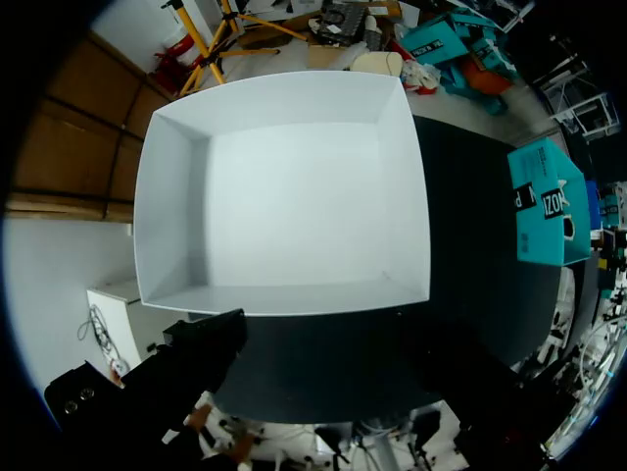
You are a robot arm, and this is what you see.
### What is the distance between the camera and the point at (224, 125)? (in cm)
30.6 cm

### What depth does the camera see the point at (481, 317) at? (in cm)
35.0 cm

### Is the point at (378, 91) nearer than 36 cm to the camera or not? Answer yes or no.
Yes

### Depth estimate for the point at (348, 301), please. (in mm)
236 mm

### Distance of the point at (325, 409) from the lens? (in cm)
34.9 cm

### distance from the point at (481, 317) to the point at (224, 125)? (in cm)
67.7 cm

